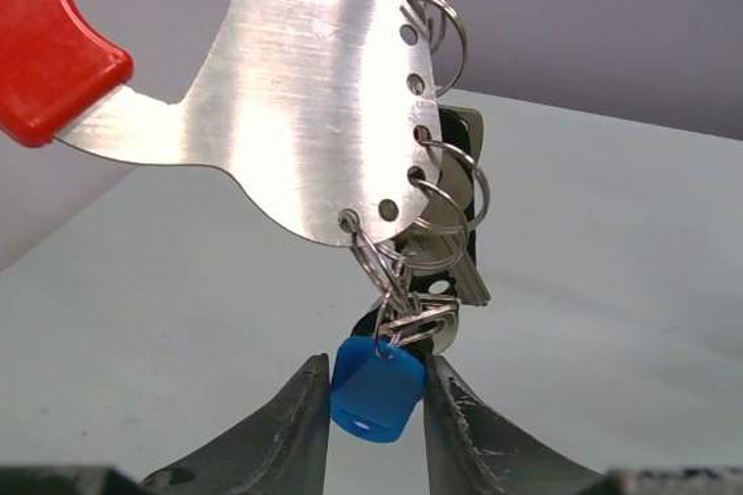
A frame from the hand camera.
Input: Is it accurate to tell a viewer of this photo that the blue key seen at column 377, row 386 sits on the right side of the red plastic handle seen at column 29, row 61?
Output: yes
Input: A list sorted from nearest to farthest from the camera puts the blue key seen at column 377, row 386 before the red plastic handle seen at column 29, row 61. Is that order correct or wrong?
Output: wrong
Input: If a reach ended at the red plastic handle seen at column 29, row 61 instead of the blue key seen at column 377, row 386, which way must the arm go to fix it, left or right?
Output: right
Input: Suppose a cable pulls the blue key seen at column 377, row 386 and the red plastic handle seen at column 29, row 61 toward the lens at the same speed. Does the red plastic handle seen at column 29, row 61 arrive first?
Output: yes
